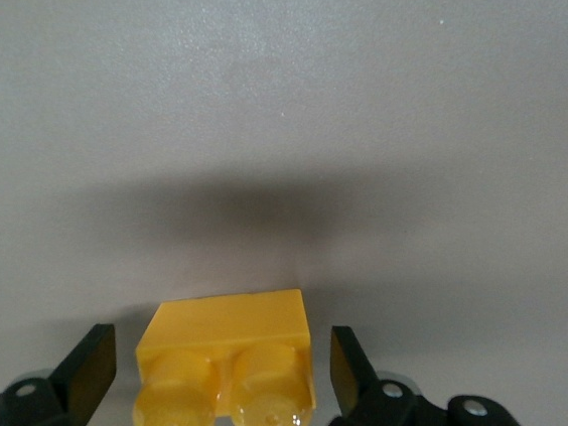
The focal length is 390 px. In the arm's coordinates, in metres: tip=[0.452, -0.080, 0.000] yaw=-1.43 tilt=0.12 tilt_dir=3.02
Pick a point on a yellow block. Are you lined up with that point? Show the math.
Yellow block: pixel (226, 345)
Where the gripper would land: (224, 336)
Gap right in the picture ≈ 0.004 m
Gap up in the picture ≈ 0.014 m (measured parallel to the ground, though from here the point appears below the landing spot)
Picture right, in the arm's axes = (cos(yaw), sin(yaw)) = (cos(-1.43), sin(-1.43)) = (0.140, -0.990)
Picture up, in the arm's axes = (-sin(yaw), cos(yaw)) = (0.990, 0.140)
Move = gap right × picture right + gap up × picture up = 0.004 × (0.140, -0.990) + 0.014 × (0.990, 0.140) = (0.014, -0.002) m
Target = tip + move = (0.452, -0.080) + (0.014, -0.002) = (0.466, -0.082) m
Length of the move = √(0.014² + (-0.002)²) = 0.014 m
Lined up (within 0.02 m)? 0.014 < 0.02, so yes
